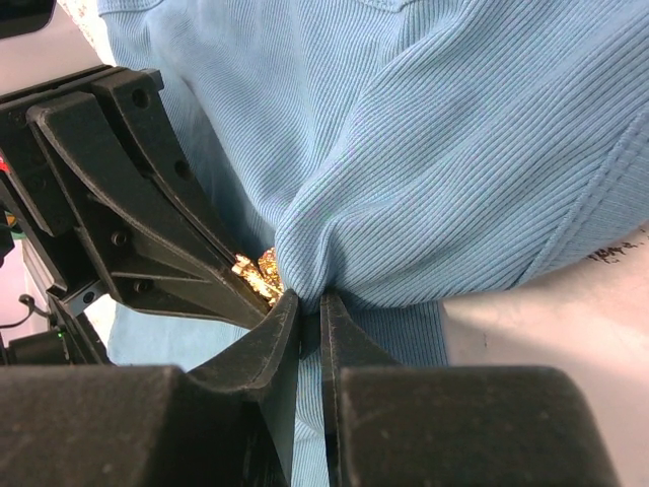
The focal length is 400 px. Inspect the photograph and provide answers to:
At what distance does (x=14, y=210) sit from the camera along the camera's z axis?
0.538 ft

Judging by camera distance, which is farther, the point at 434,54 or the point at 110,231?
the point at 110,231

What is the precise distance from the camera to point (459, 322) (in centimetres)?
12.7

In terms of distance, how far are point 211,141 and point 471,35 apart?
145 millimetres

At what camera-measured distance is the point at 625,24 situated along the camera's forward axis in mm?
83

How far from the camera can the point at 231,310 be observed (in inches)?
6.77

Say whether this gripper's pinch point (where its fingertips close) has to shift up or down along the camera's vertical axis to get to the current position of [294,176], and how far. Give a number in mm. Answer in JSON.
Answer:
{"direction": "up", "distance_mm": 47}

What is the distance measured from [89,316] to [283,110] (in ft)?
1.327

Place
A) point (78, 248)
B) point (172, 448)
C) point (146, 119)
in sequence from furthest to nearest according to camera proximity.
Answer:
1. point (78, 248)
2. point (146, 119)
3. point (172, 448)

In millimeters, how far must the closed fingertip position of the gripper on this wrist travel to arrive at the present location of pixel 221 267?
42

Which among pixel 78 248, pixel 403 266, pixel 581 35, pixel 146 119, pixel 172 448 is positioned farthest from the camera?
pixel 78 248

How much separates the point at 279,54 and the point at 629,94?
125mm

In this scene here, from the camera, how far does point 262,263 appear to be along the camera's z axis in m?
0.164

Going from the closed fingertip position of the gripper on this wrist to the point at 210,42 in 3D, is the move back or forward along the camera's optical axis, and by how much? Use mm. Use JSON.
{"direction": "forward", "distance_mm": 46}

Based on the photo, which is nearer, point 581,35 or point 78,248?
point 581,35

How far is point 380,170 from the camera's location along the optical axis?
11.7 centimetres

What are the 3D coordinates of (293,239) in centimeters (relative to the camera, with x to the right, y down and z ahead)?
(-1.1, -0.2, 12.8)

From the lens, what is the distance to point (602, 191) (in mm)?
89

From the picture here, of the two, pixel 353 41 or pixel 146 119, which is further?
pixel 146 119

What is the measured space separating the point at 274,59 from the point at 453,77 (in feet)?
0.290

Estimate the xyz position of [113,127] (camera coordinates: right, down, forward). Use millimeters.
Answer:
(-87, -48, 160)

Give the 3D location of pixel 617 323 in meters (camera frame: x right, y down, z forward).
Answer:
(0.072, 0.019, 0.097)

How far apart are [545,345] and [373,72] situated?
0.098 meters

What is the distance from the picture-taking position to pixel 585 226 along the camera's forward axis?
0.093 meters

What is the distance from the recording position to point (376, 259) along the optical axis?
119 mm

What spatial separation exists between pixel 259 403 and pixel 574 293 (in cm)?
8.5

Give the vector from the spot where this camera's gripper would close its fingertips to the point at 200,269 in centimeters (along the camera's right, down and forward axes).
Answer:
(-4.6, -1.0, 1.5)
